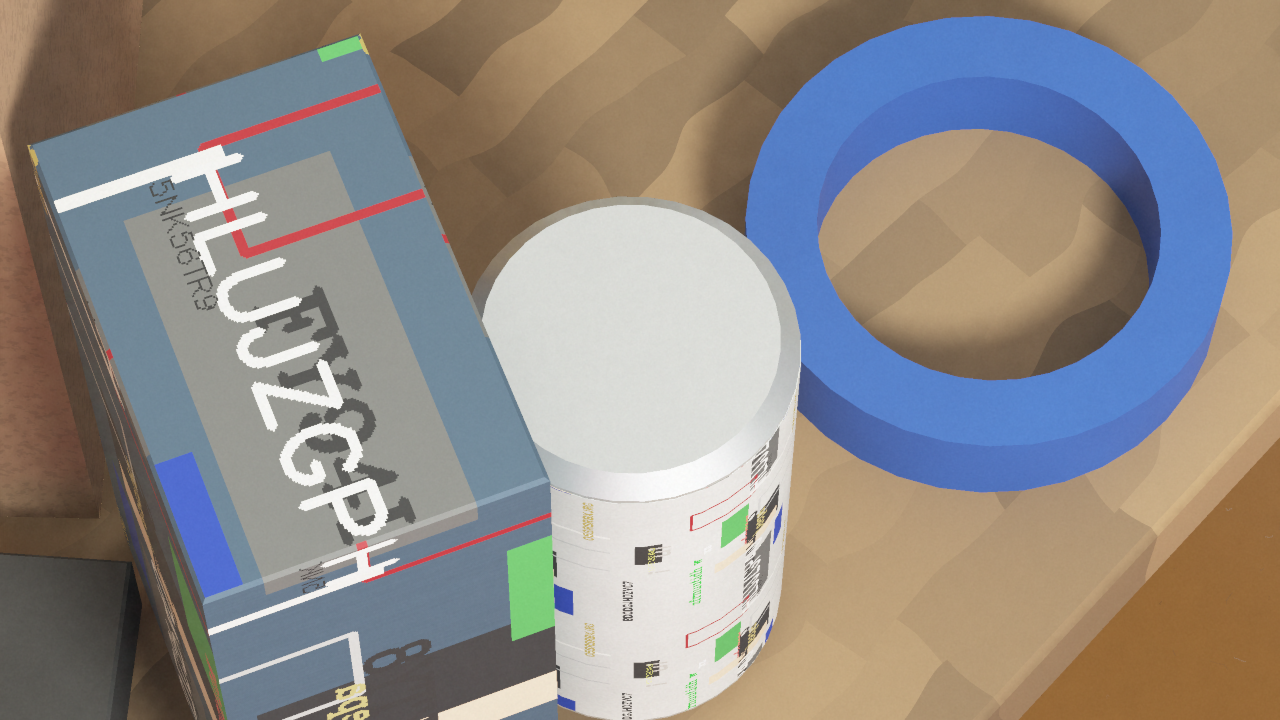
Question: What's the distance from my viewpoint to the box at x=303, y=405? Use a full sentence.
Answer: From the viewpoint of this photo, the box at x=303, y=405 is 77.2 centimetres away.

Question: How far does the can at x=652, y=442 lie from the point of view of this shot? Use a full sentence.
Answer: Relative to the camera, the can at x=652, y=442 sits at a depth of 82.8 centimetres.

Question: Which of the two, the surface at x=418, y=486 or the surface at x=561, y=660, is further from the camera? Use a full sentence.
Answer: In terms of distance to the camera, between the surface at x=418, y=486 and the surface at x=561, y=660 the larger belongs to the surface at x=561, y=660.

